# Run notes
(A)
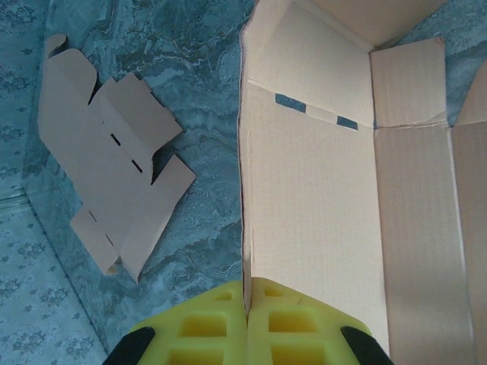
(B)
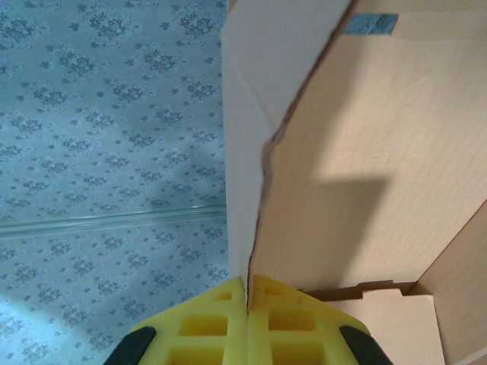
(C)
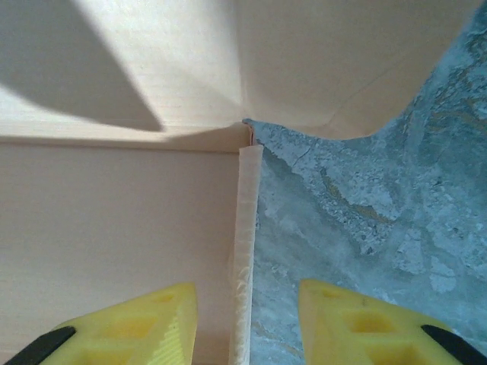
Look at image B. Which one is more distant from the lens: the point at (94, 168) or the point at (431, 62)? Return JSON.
{"result": "point at (94, 168)"}
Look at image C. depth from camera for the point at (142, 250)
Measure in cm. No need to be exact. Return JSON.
{"result_cm": 14}
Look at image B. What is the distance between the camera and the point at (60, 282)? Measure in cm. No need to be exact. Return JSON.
{"result_cm": 70}
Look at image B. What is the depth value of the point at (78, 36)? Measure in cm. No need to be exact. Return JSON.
{"result_cm": 44}
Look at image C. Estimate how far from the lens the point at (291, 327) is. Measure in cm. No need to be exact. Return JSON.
{"result_cm": 14}
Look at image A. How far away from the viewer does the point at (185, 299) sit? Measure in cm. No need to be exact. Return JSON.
{"result_cm": 36}
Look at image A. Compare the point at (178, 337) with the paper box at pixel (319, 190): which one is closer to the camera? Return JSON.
{"result": "point at (178, 337)"}
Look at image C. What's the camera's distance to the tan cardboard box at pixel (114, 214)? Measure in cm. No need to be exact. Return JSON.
{"result_cm": 14}
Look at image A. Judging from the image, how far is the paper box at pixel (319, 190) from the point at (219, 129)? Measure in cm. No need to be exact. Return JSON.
{"result_cm": 14}
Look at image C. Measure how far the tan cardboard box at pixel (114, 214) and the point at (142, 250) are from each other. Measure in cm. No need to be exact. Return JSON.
{"result_cm": 2}
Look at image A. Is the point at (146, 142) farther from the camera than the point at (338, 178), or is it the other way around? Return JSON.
{"result": "point at (146, 142)"}
